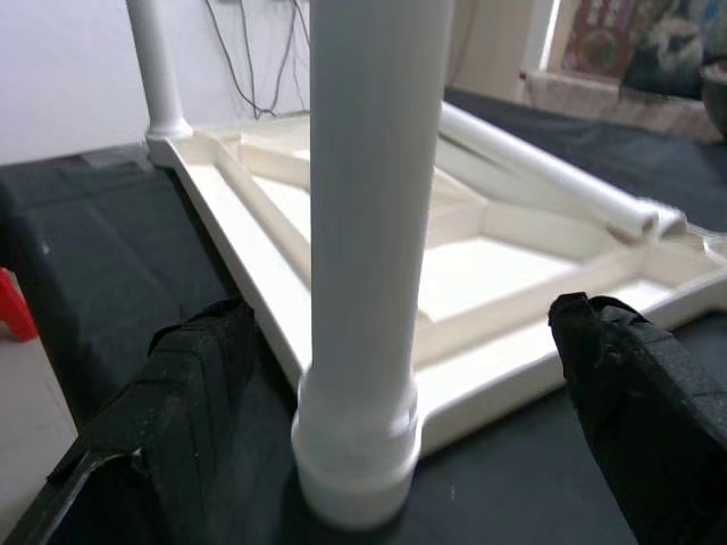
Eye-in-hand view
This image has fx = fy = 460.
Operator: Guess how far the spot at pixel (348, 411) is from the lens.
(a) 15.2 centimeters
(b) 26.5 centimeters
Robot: (a) 15.2 centimeters
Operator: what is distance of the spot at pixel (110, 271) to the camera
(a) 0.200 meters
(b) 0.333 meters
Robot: (b) 0.333 meters
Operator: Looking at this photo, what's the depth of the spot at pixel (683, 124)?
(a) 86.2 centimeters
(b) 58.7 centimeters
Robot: (a) 86.2 centimeters
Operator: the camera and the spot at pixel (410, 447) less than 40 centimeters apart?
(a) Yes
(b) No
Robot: (a) Yes
